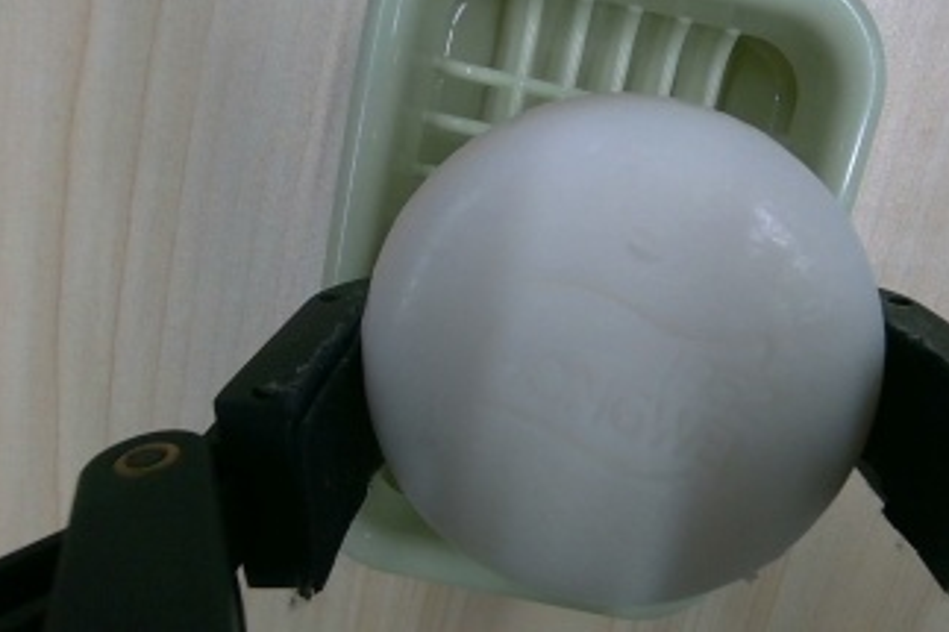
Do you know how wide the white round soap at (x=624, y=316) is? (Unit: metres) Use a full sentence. A gripper closing on the white round soap at (x=624, y=316) needs an opening of about 0.062 m.
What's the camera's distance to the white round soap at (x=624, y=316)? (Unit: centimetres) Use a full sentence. The estimated depth of the white round soap at (x=624, y=316) from the camera is 7.0 cm.
